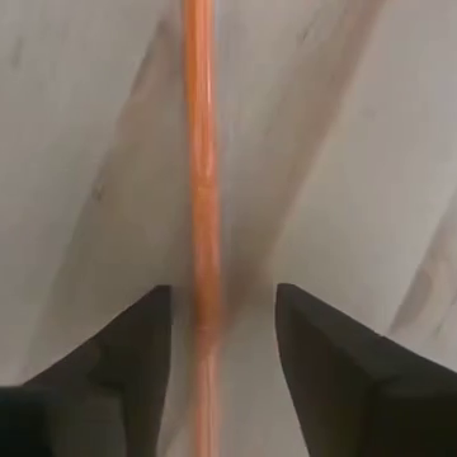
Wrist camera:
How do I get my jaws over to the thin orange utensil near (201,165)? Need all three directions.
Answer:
Left: 7 millimetres, then up: 35 millimetres, then forward: 7 millimetres
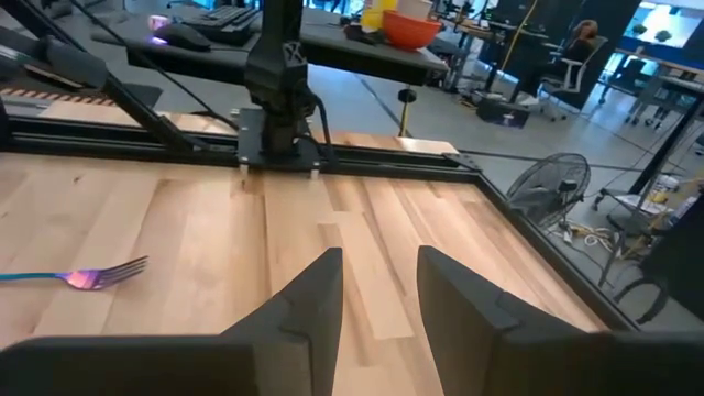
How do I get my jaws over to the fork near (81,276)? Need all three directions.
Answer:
Left: 255 millimetres, then down: 123 millimetres, then forward: 182 millimetres
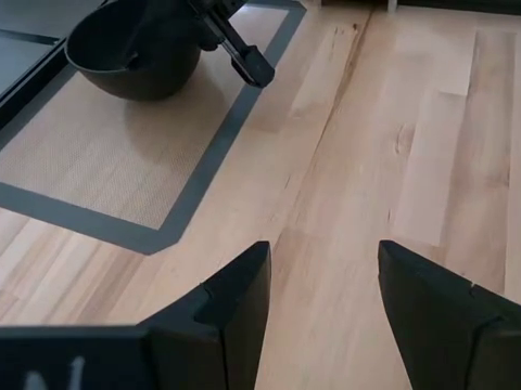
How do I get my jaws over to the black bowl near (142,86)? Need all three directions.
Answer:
Left: 169 millimetres, then up: 41 millimetres, then forward: 284 millimetres
